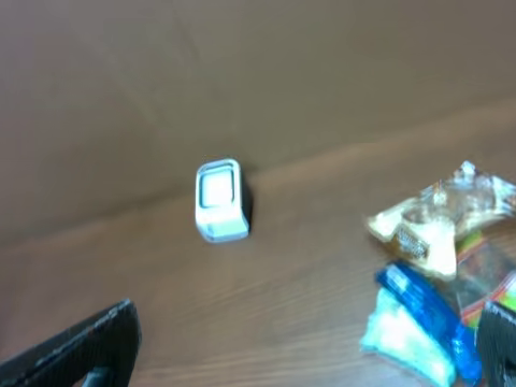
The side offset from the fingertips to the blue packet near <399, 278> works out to 4.9 inches right.
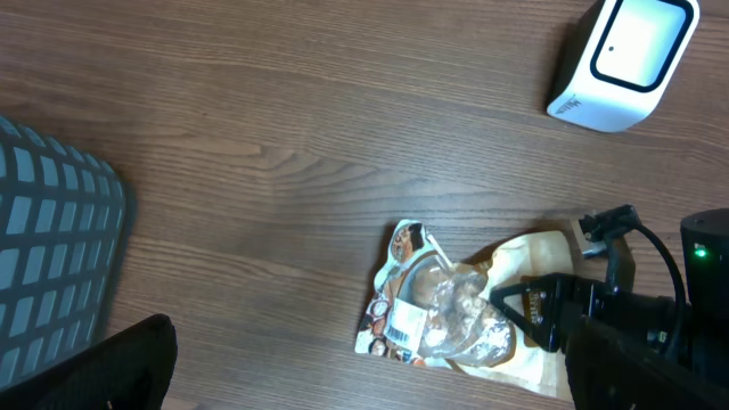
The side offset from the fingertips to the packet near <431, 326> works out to 2.6 inches right.
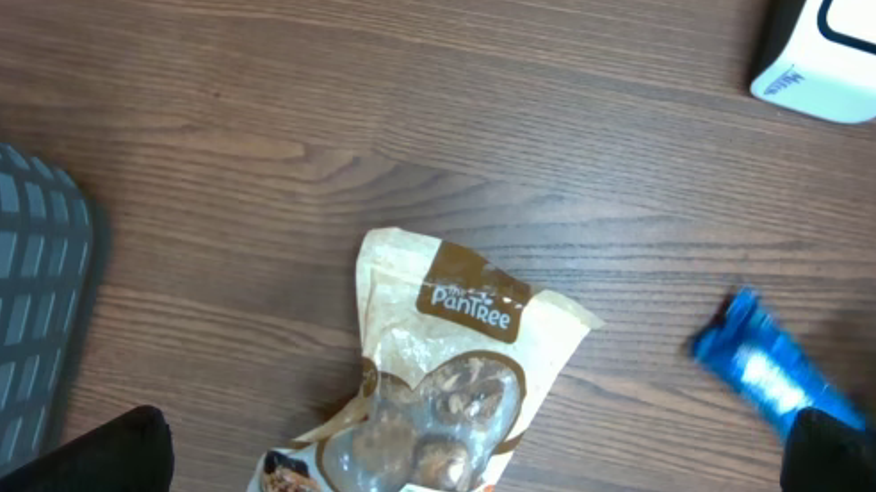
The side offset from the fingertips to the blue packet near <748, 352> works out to 7.4 inches right.
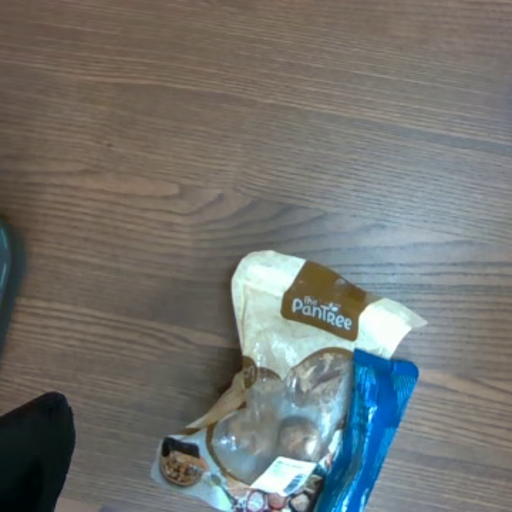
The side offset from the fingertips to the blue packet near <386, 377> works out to 2.4 inches right.
